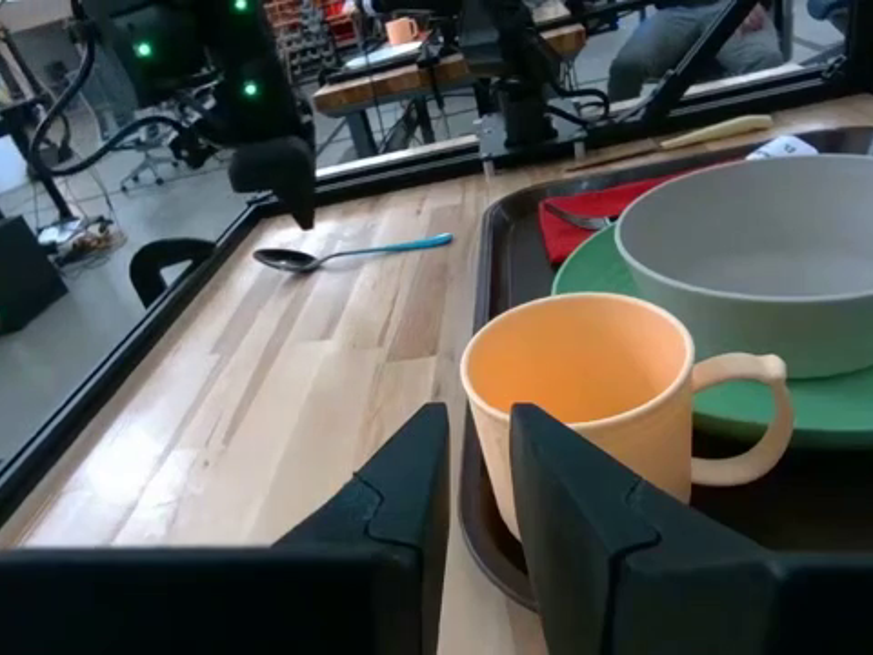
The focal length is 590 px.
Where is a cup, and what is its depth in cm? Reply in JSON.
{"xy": [584, 353], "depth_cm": 25.5}
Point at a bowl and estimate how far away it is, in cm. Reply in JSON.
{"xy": [802, 253], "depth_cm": 36.2}
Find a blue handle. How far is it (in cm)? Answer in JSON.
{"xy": [439, 239], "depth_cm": 56.8}
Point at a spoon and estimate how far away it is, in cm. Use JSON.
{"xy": [290, 261], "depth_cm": 59.2}
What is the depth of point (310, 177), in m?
0.475
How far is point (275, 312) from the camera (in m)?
0.524
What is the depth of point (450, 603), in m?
0.245
